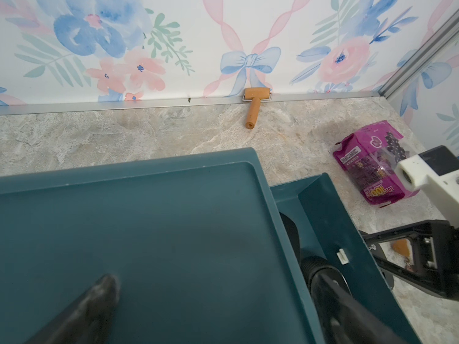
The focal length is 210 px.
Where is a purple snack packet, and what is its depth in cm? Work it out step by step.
Location: (370, 151)
Edge pixels: (356, 184), (407, 145)
Size in the image = sqrt((407 - 356)**2 + (184 - 145)**2) = 64 px
True size ~ 12.9 cm
Depth = focal length * true size / size in the image = 210 * 12.9 / 64 = 42.3 cm
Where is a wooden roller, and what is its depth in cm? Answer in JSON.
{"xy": [256, 94], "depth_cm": 49.7}
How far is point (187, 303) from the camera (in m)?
0.100
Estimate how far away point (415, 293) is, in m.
0.350
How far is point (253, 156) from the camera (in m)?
0.143
